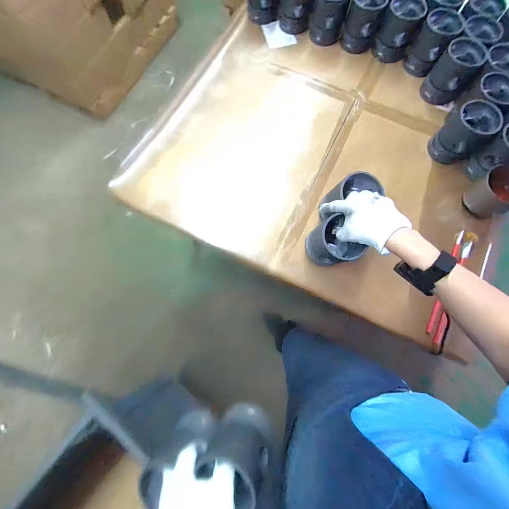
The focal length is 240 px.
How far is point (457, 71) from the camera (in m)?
0.603
